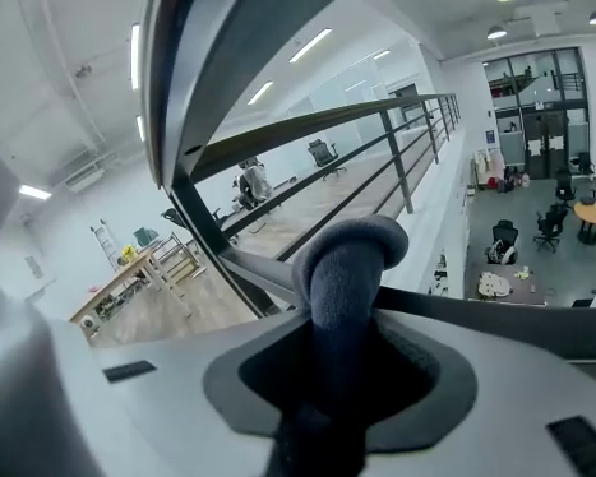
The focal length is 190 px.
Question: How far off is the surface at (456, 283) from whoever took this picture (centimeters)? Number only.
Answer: 291.1

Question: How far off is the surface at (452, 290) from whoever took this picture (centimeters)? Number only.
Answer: 303.1

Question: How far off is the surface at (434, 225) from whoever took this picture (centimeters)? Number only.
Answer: 119.5

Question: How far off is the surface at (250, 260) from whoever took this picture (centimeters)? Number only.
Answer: 35.0

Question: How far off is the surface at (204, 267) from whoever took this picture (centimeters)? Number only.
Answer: 337.9

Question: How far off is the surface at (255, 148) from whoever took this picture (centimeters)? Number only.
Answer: 60.0

